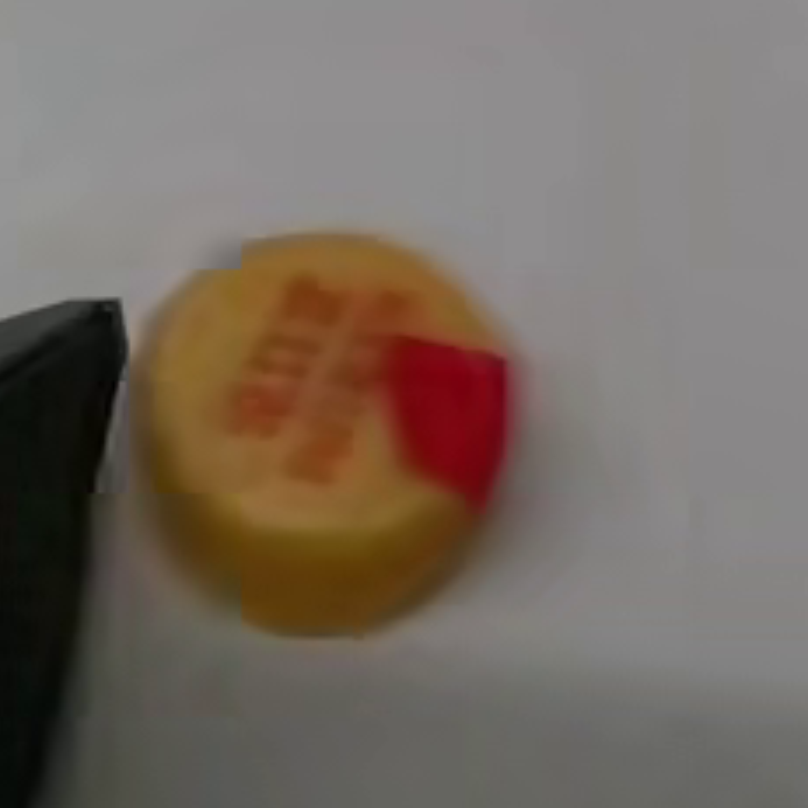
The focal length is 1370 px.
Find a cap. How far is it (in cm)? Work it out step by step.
Pixel: (323, 424)
Edge pixels: (323, 232), (323, 634)
Span in pixels = 634 − 232 = 402 px
Physical span ≈ 2.9 cm
Distance = focal length × physical span ÷ span in pixels = 1370 × 2.9 ÷ 402 = 9.9 cm
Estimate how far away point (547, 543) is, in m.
0.101
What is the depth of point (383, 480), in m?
0.092
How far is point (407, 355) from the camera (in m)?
0.098
